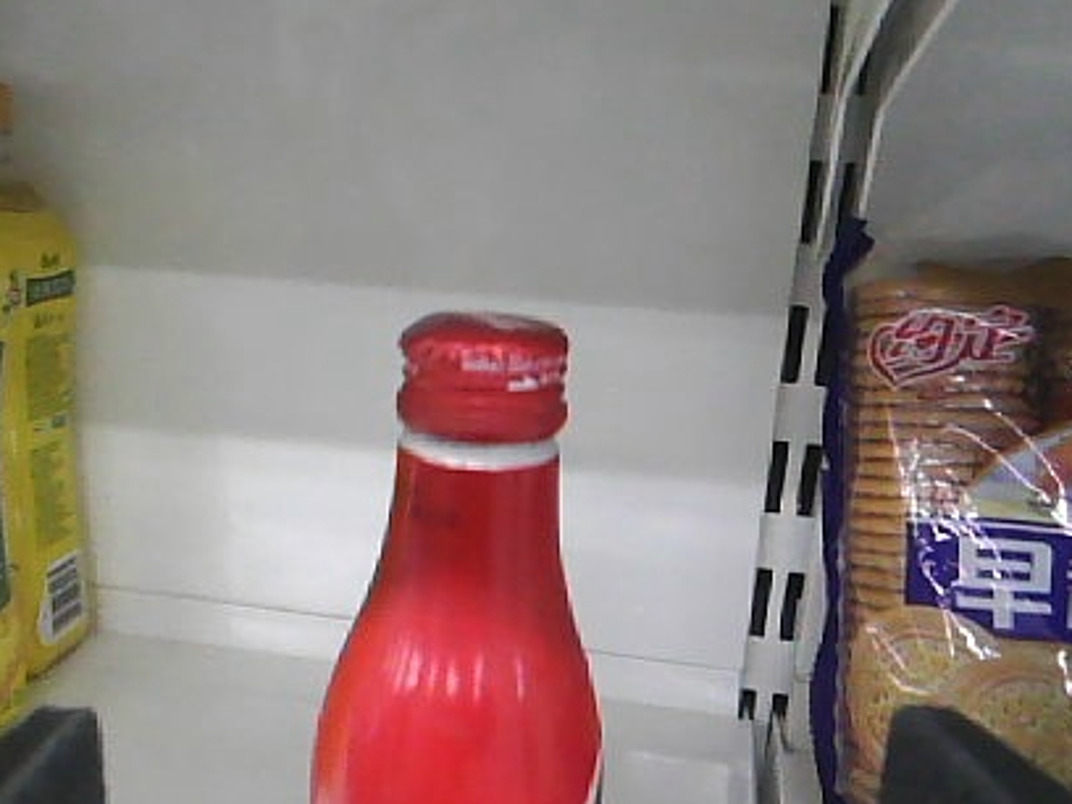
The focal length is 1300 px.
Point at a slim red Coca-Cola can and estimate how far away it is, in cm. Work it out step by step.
Position in the image: (458, 781)
Edge pixels: (319, 727), (600, 739)
Size in pixels = √((600 - 319)² + (739 - 727)²) = 281 px
Real size ≈ 5.0 cm
Distance = focal length × real size / size in pixels = 1300 × 5.0 / 281 = 23.1 cm
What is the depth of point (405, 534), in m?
0.220
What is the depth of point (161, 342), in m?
0.518
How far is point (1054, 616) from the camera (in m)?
0.387
